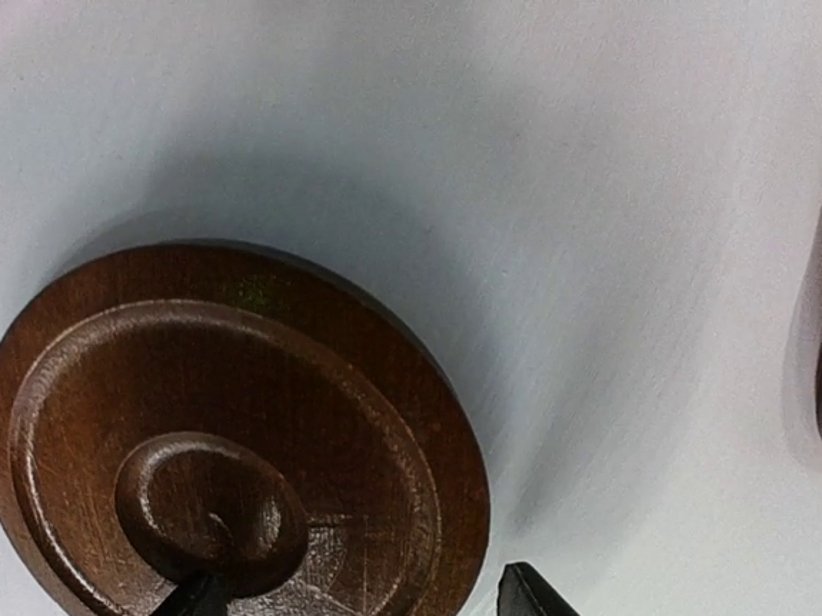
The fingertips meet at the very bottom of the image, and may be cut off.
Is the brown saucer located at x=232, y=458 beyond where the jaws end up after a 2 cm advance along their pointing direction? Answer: No.
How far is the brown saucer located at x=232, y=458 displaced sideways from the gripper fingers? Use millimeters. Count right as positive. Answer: -23
